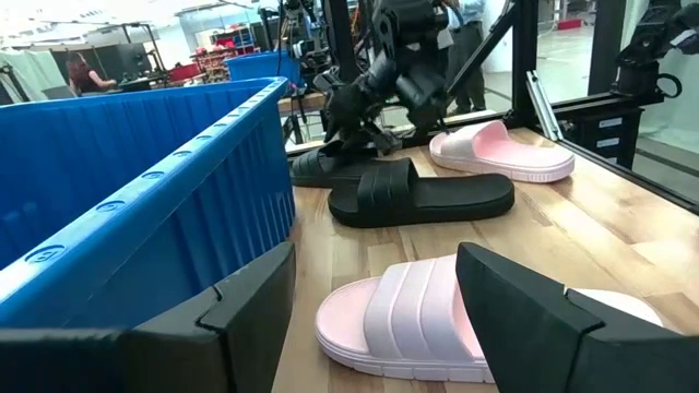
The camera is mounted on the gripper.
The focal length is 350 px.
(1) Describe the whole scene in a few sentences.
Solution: Two pink and two black slide sandals rest on a wood-patterned table, with a large blue bin on the left and dark gripper fingers in the foreground. A black robot arm reaches down towards the sandals at the back of the table. Behind it is a bright workspace with equipment and people in the background.
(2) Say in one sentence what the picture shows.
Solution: A robot gripper's view of pink and black slide sandals on a wooden tabletop beside a blue plastic bin, with a black robot arm further back.
(3) whats closer to the camera point (252,346) or point (584,103)
Solution: point (252,346)
(4) Report the depth value at the slide at (327,165). [inches]
Solution: 25.4 inches
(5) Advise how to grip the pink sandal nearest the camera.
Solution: Pinch its wide strap gently.
(6) Estimate the camera's range to point (579,179). [inches]
Solution: 19.3 inches
